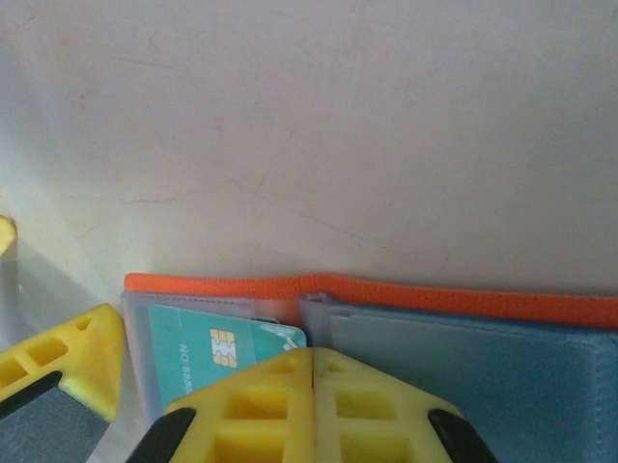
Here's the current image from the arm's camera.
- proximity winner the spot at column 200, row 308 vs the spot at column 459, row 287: The spot at column 459, row 287.
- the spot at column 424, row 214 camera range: 8.4 centimeters.
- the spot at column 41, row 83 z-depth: 15.7 centimeters.
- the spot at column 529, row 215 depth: 7.3 centimeters.
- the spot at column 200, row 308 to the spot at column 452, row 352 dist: 7.0 centimeters.
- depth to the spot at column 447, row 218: 8.1 centimeters.
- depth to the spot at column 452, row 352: 8.1 centimeters.
